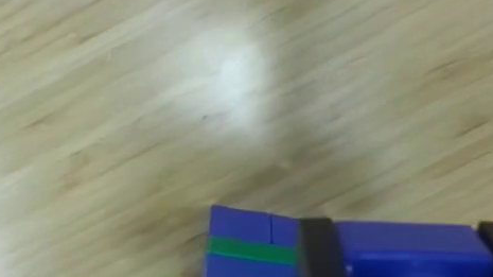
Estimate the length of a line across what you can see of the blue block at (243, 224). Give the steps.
True size: about 3.2 cm
Endpoints: (209, 219), (270, 229)
Size in pixels = sqrt((270 - 209)^2 + (229 - 219)^2) = 62 px
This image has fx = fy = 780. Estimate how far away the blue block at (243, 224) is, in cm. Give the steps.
Depth = focal length * true size / size in pixels = 780 * 3.2 / 62 = 40.3 cm
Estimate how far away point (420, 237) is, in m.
0.160
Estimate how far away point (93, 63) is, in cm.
38.3
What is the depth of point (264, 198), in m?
0.414
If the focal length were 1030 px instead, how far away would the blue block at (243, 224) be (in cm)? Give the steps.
Depth = focal length * true size / size in pixels = 1030 * 3.2 / 62 = 53.2 cm
